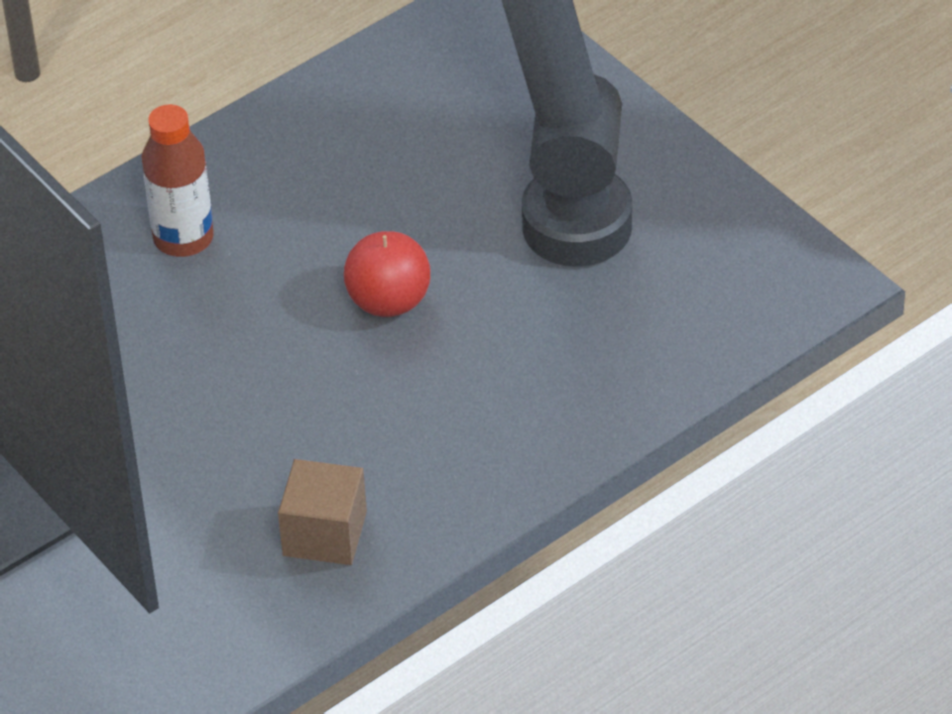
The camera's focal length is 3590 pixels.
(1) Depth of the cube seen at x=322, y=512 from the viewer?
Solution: 2.52 metres.
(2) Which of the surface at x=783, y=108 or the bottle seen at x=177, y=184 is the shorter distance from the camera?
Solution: The bottle seen at x=177, y=184.
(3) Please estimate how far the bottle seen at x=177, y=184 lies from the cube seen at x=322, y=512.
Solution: 0.32 metres.
